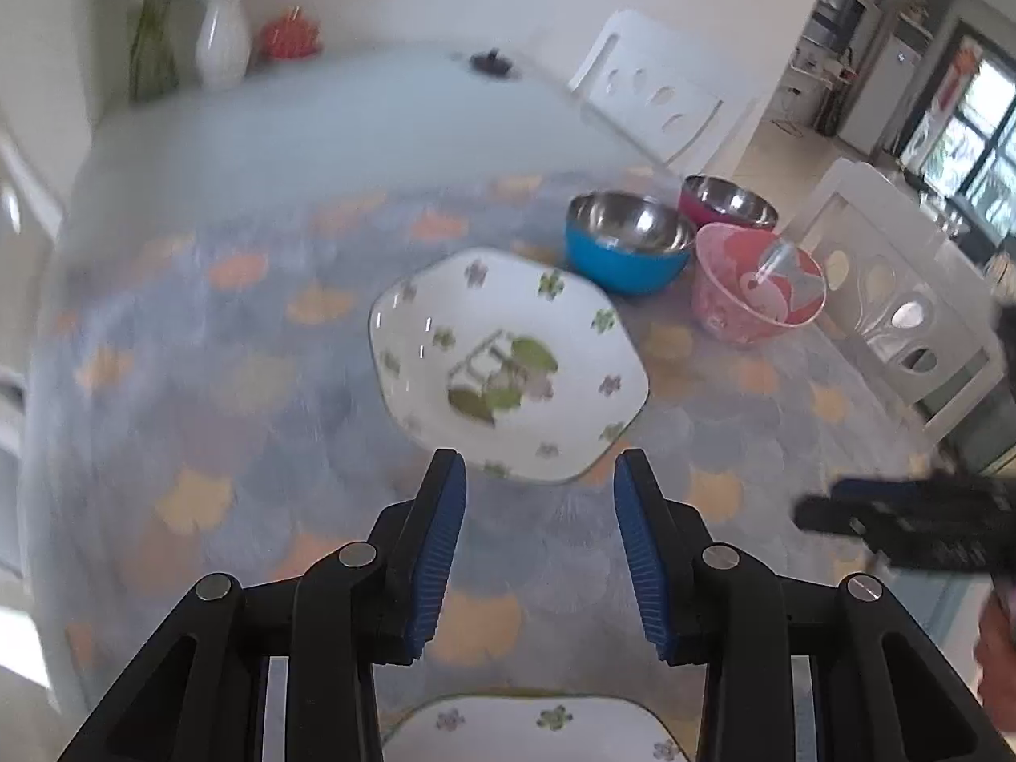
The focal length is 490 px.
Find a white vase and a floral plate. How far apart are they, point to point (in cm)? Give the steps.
White vase: at (222, 56), depth: about 54.6 cm
Floral plate: at (507, 360), depth: about 36.5 cm
Gap across the image: about 63.4 cm
Depth gap = 54.6 - 36.5 = 18.1 cm
Distance = sqrt(gap across the image^2 + depth gap^2) = sqrt(63.4^2 + 18.1^2) = 65.9 cm
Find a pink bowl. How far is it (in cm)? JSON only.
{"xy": [756, 288], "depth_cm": 48.6}
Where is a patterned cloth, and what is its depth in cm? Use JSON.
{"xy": [209, 421], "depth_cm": 27.2}
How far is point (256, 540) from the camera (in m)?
0.235
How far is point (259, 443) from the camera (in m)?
0.274
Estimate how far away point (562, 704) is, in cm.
18.4
